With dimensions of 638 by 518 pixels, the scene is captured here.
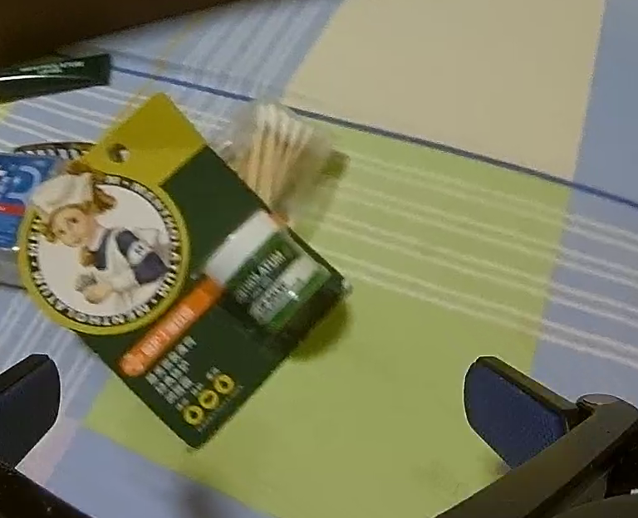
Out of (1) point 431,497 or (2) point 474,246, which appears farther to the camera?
(2) point 474,246

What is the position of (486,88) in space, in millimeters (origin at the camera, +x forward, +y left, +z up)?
(295, -85, 84)

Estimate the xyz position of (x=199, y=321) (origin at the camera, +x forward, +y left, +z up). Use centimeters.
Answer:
(22.8, 4.4, -2.4)

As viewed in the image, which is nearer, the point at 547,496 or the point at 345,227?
the point at 547,496

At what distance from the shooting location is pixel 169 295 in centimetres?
22.7

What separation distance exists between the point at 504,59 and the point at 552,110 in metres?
0.041

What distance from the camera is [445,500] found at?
7.96 inches

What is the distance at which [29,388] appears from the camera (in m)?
0.111

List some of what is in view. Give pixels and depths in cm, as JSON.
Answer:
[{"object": "small jar", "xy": [174, 277], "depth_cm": 22.8}]

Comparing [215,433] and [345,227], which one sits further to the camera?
[345,227]

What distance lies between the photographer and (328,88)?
301mm

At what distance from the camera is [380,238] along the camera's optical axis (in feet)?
0.844

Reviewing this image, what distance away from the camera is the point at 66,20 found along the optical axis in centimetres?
31.6

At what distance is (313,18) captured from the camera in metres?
0.328

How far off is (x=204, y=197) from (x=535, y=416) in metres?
0.164

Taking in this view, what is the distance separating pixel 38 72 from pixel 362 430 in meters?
0.257

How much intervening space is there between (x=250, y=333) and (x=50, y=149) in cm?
13.1

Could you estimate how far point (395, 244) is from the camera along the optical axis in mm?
255
